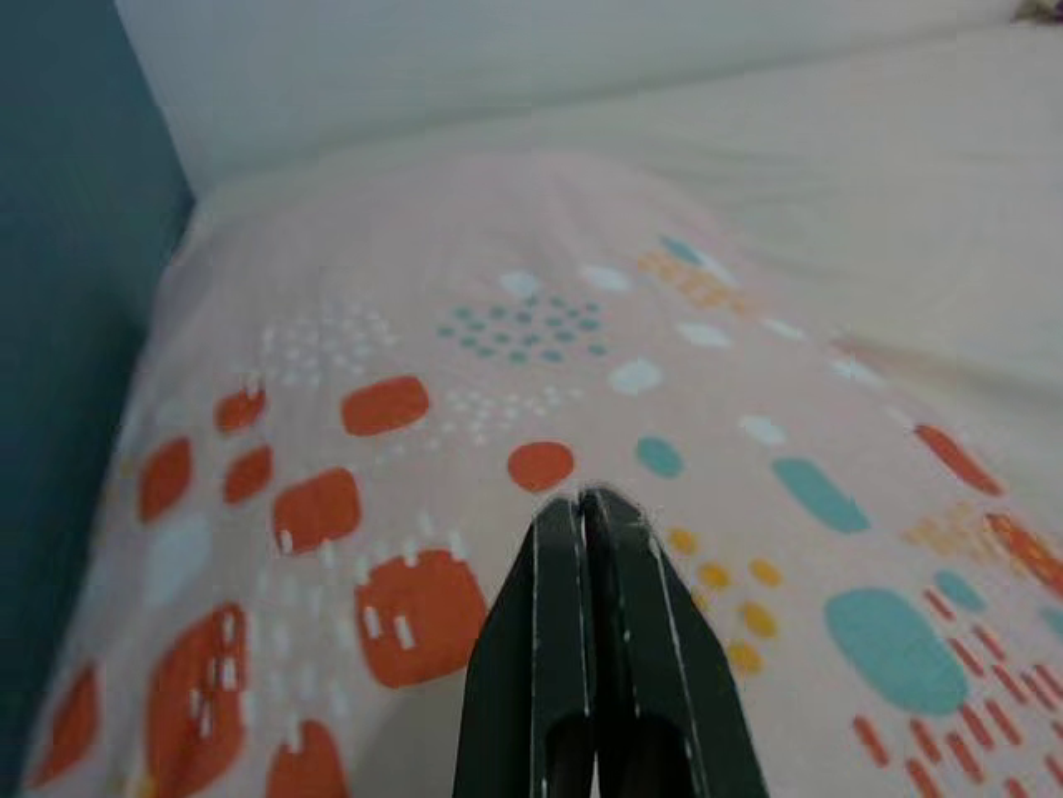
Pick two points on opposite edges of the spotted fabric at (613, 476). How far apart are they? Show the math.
Physical span ≈ 31.8 cm
Endpoints: (110, 476), (997, 476)
Span in the image = 997 - 110 = 887 px
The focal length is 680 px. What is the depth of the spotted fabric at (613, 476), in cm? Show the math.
Distance = focal length * physical span / span in the image = 680 * 31.8 / 887 = 24.4 cm
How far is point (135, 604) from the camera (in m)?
0.196
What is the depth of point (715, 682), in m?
0.070
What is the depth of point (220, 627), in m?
0.178
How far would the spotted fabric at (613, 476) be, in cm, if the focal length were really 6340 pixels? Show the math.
Distance = focal length * physical span / span in the image = 6340 * 31.8 / 887 = 227.3 cm
